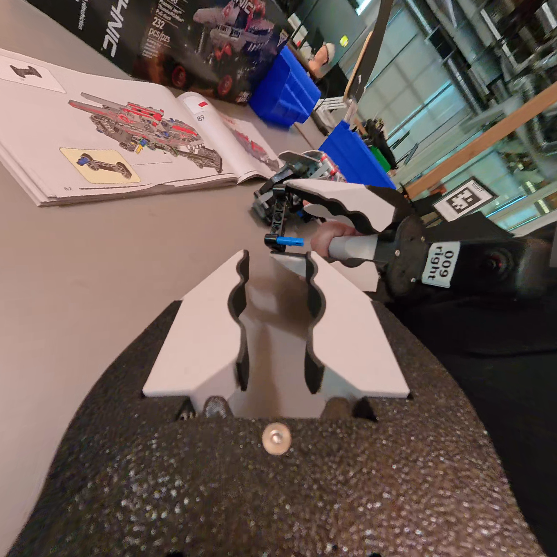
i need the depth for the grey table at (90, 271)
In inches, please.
5in, roughly.

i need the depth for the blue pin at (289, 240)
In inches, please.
5in, roughly.

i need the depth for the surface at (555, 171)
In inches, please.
142in, roughly.

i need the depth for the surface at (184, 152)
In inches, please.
9in, roughly.

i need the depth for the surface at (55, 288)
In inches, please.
5in, roughly.

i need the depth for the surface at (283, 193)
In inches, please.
6in, roughly.

